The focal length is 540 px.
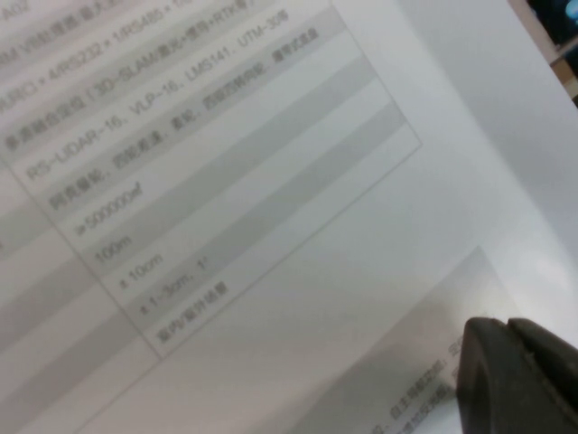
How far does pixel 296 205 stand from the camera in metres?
0.121

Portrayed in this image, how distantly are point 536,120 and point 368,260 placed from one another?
0.213 ft

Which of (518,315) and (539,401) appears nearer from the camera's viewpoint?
(539,401)

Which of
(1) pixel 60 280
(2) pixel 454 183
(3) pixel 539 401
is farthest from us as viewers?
(2) pixel 454 183

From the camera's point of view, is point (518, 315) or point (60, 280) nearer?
point (60, 280)

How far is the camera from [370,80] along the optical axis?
133 millimetres

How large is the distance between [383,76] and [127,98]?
0.061 meters

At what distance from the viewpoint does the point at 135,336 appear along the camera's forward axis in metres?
0.107

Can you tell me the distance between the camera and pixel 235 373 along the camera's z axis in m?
0.111

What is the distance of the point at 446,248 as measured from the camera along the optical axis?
0.134 meters

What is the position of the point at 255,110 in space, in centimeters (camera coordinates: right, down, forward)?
(-0.7, -2.5, 12.1)

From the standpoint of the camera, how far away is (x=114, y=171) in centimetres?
11.1

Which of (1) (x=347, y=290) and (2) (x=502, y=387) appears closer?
(2) (x=502, y=387)

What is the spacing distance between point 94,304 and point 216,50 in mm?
60

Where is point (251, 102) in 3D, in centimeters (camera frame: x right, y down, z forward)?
(-0.8, -2.7, 12.1)

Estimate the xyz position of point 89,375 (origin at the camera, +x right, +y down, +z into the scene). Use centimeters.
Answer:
(-3.7, 2.9, 10.5)

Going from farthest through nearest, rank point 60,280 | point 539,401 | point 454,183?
point 454,183 > point 60,280 > point 539,401

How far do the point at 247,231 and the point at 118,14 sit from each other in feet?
0.177

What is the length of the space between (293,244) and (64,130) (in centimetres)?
5.2

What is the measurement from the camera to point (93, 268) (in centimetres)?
10.7

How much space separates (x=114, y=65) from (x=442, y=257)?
0.285ft

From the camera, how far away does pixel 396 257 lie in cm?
12.8

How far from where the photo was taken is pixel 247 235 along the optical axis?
116 mm
